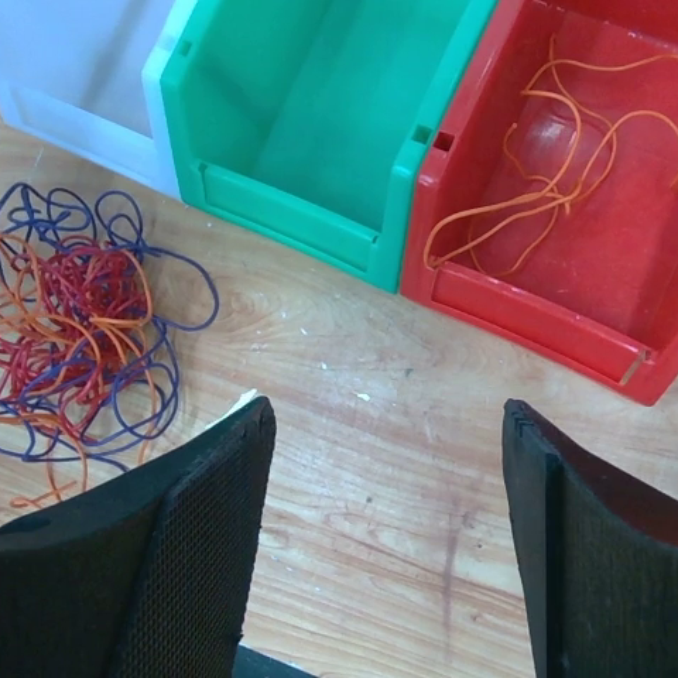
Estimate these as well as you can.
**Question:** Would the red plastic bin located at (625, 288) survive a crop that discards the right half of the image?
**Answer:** no

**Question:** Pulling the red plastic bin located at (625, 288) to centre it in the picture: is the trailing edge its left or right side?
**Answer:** right

